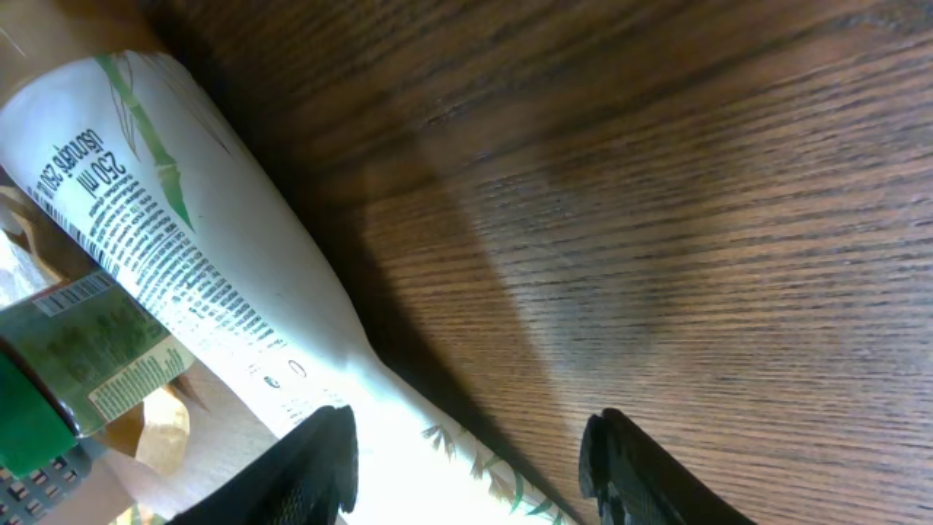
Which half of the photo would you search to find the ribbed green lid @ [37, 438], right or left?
Left
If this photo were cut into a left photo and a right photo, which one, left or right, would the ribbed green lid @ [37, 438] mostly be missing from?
Right
